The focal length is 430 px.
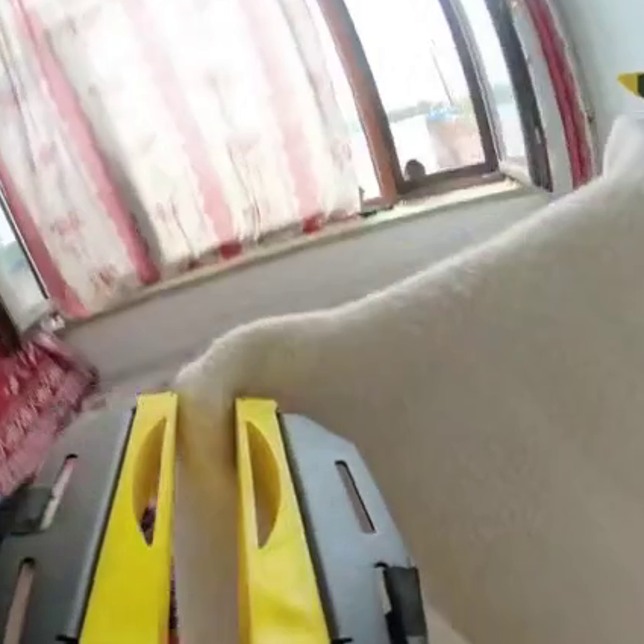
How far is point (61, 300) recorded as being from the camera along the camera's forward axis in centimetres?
179.8

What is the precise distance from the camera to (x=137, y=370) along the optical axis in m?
1.947

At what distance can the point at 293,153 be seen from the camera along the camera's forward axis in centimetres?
191.7

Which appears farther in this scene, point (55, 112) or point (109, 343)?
point (109, 343)

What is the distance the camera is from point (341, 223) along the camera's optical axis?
1991mm

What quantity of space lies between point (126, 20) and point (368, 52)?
1.110 metres

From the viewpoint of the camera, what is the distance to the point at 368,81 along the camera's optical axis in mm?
1941

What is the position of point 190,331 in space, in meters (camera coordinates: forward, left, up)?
(1.931, 0.611, -0.032)

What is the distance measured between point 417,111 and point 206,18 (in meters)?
1.084

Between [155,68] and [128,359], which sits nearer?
[155,68]

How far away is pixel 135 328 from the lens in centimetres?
186.7

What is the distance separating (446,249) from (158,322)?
1370 mm

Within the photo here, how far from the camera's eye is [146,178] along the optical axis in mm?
1773

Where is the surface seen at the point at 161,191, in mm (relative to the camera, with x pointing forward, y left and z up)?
(1819, 699, 615)

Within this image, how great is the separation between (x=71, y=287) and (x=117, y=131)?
0.760 meters

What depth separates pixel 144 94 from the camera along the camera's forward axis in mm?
1628

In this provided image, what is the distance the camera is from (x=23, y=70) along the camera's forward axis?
141.2 cm

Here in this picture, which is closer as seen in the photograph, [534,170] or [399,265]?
[534,170]

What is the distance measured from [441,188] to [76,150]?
172.6 cm

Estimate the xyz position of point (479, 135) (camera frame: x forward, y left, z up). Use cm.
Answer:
(216.7, -86.7, 99.3)

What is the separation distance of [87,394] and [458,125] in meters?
2.334
